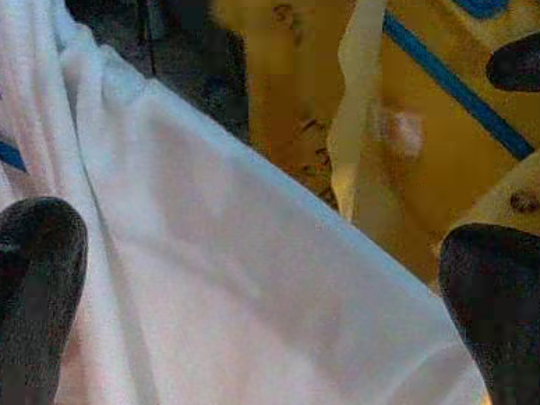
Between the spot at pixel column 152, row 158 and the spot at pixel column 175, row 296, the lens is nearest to the spot at pixel column 152, row 158.
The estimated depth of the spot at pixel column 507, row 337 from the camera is 3.4 inches.
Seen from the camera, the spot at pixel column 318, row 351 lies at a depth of 8.2 inches.
